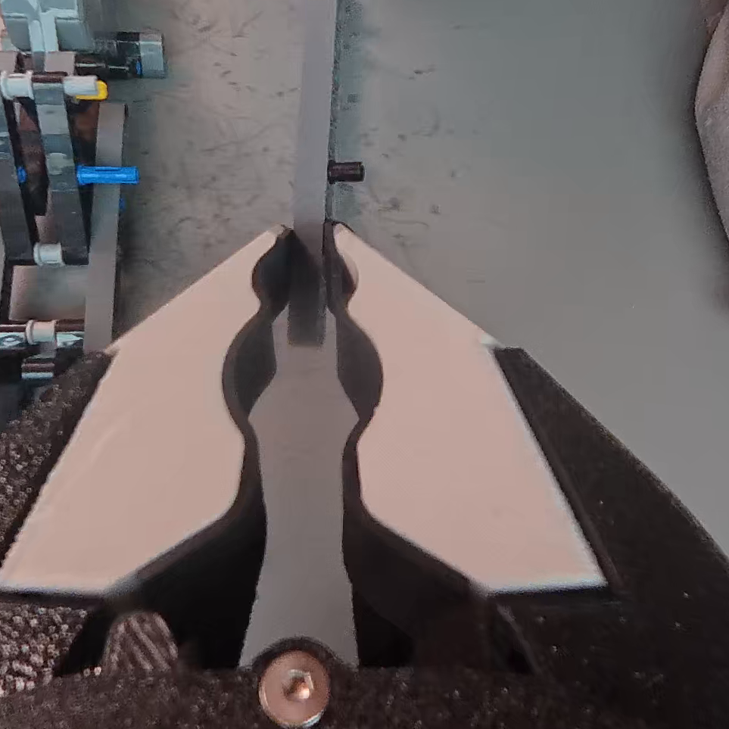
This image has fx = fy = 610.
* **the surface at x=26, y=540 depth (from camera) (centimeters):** 6.8
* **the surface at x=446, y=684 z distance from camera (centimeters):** 5.6
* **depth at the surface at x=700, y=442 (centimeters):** 20.1
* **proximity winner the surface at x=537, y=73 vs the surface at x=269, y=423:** surface at x=269, y=423
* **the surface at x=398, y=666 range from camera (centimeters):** 17.3
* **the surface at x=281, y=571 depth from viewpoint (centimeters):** 17.3
